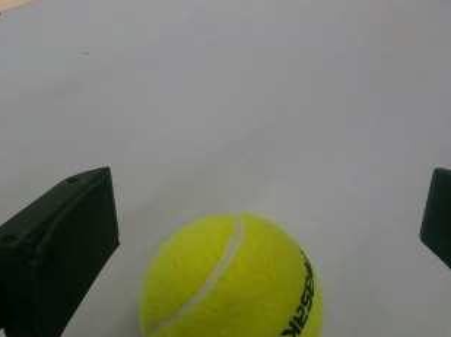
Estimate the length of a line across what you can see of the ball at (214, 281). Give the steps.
Real size ≈ 5.8 cm
Opposite edges: (143, 281), (317, 281)
Size in the image = 317 - 143 = 174 px
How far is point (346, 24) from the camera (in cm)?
26.9
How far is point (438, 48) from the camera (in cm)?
28.6
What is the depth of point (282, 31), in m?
0.245
